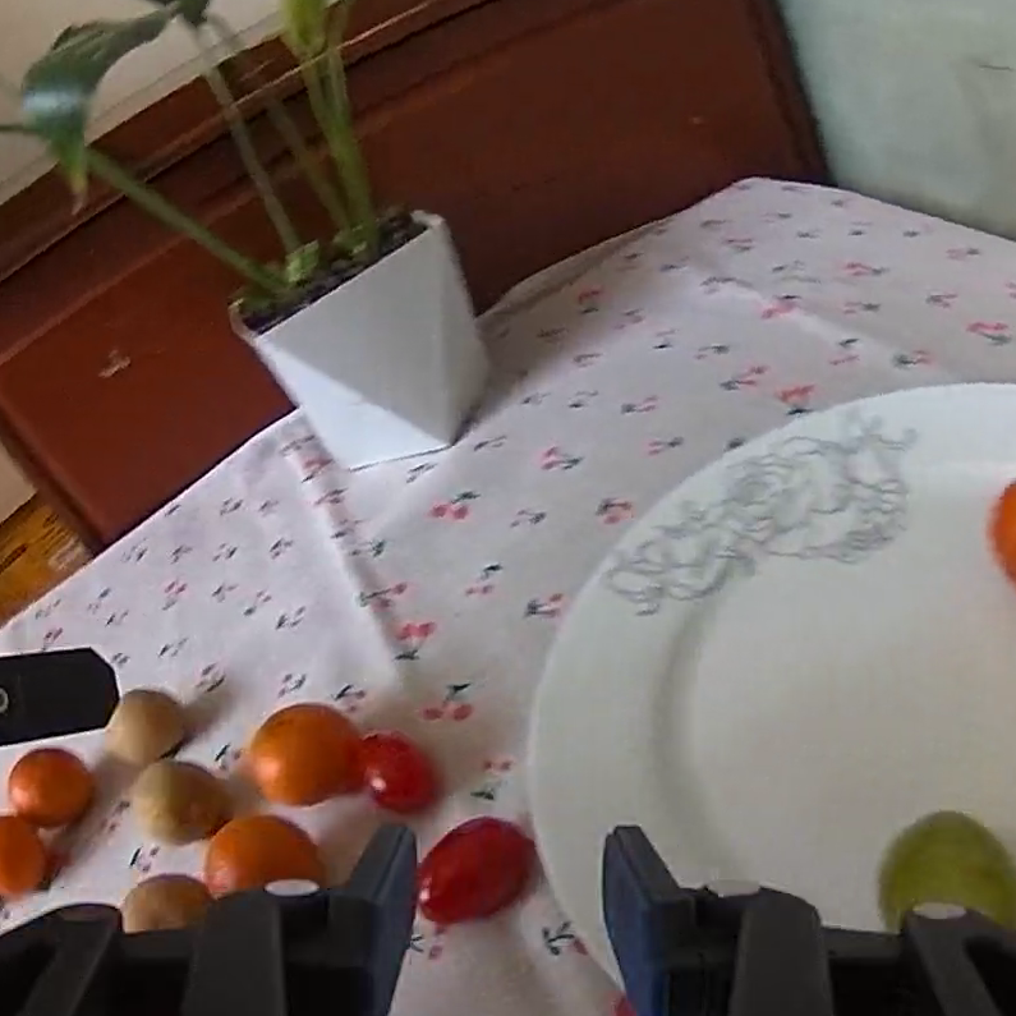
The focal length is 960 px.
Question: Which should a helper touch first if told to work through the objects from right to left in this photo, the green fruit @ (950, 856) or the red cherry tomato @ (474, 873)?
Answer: The green fruit

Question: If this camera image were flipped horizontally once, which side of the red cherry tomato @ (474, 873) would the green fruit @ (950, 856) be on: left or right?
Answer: Left

